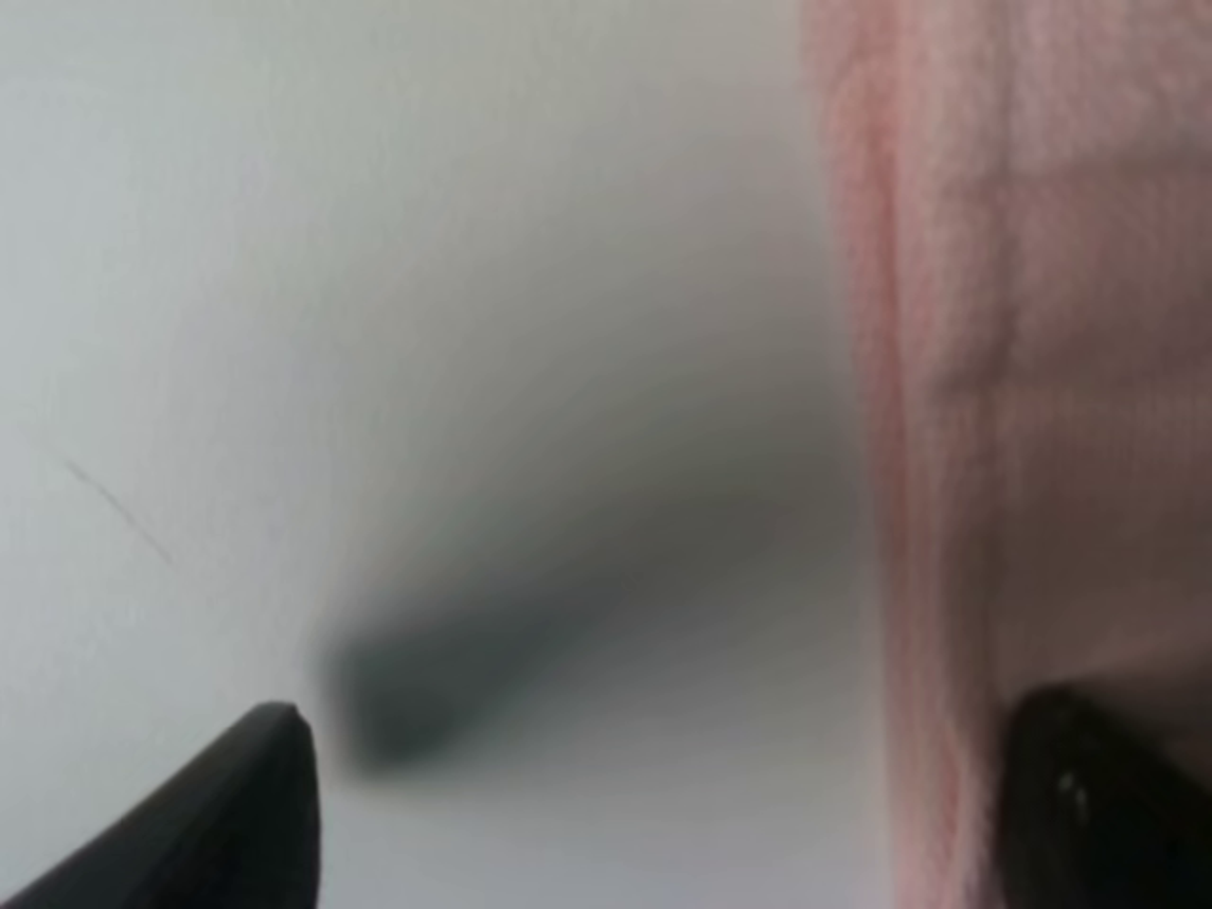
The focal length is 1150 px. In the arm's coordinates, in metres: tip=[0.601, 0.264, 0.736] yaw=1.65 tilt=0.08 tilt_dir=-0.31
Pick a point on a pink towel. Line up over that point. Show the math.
Pink towel: at (1023, 379)
Going straight down, the gripper lands at: (648, 732)
Gap right in the image ≈ 0.034 m
Gap up in the image ≈ 0.043 m
Image right, in the arm's axes = (cos(yaw), sin(yaw)) = (cos(1.65), sin(1.65)) = (-0.079, 0.997)
Image up, in the arm's axes = (-sin(yaw), cos(yaw)) = (-0.997, -0.079)
Move = gap right × image right + gap up × image up = 0.034 × (-0.079, 0.997) + 0.043 × (-0.997, -0.079) = (-0.046, 0.031) m
Goal = tip + move = (0.601, 0.264) + (-0.046, 0.031) = (0.555, 0.295) m
Length of the move = √((-0.046)² + 0.031²) = 0.055 m
Lined up before the move (within 0.02 m)? 0.055 ≥ 0.02, so no
